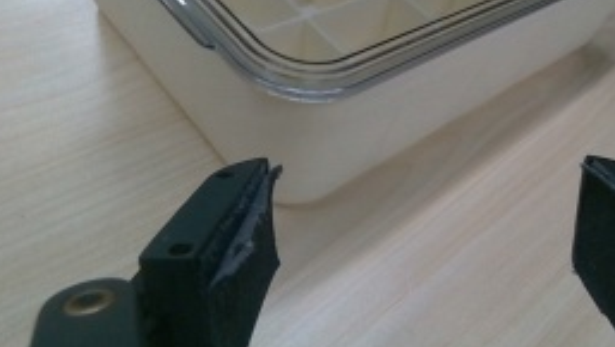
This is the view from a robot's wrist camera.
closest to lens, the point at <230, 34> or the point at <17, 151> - the point at <230, 34>
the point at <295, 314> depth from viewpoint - 20 centimetres
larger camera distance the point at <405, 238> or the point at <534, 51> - the point at <534, 51>
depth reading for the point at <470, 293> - 22 centimetres
